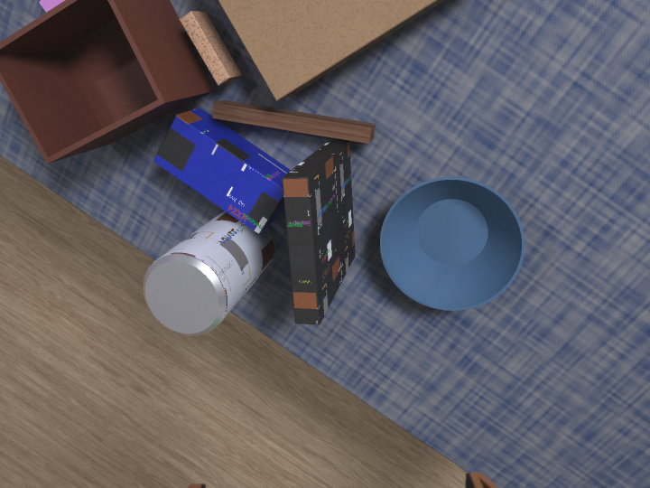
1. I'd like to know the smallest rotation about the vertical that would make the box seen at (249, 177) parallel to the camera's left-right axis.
~32°
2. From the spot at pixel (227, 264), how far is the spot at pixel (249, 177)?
~7.4 cm
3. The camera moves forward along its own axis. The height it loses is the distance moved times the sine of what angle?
~66°
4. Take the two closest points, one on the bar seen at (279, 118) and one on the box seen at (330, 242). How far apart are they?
~0.4 cm
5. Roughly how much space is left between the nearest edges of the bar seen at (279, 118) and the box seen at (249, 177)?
~0.6 cm
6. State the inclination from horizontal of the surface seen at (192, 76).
~90°
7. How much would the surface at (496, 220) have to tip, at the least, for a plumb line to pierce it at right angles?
~52°
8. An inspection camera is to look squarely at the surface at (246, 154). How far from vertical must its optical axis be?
~90°
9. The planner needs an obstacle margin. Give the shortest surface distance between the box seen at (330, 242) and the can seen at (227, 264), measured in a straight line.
~5.6 cm
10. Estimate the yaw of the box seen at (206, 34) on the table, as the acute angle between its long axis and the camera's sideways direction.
~59°
